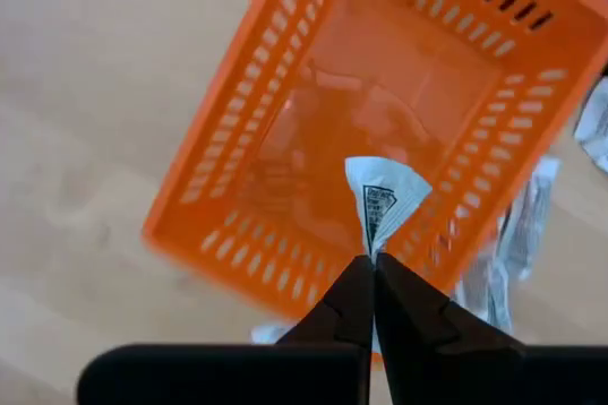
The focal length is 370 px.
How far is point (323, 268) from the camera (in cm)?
17.8
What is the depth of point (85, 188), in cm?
18.9
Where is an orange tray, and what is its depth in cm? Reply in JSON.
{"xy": [309, 147], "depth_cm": 17.9}
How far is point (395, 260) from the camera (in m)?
0.100
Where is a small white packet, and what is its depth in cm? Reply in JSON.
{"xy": [384, 204], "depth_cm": 11.9}
